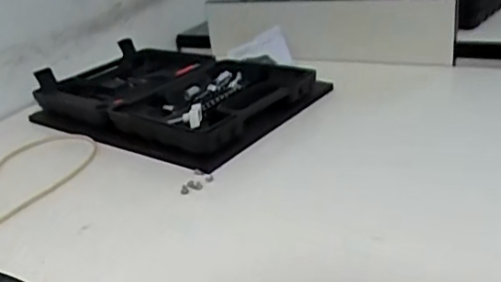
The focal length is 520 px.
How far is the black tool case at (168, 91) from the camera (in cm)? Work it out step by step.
Endpoints: (34, 72), (295, 114)
True span ≈ 36.1 cm
Apparent span = √((295 − 34)² + (114 − 72)²) = 264 px
Distance from the camera = focal length × true span / apparent span = 520 × 36.1 / 264 = 71.1 cm
